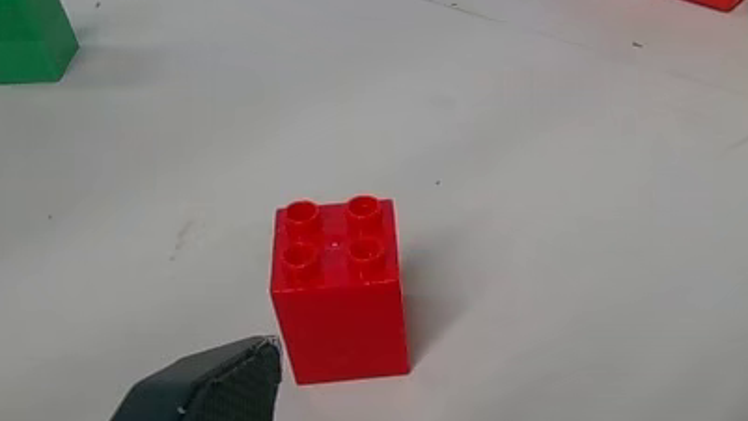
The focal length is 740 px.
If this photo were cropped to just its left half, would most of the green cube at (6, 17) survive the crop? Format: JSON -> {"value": "yes"}
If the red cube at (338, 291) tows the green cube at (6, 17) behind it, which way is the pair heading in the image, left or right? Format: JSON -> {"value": "right"}
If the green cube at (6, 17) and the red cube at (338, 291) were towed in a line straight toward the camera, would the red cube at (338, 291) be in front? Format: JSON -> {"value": "yes"}
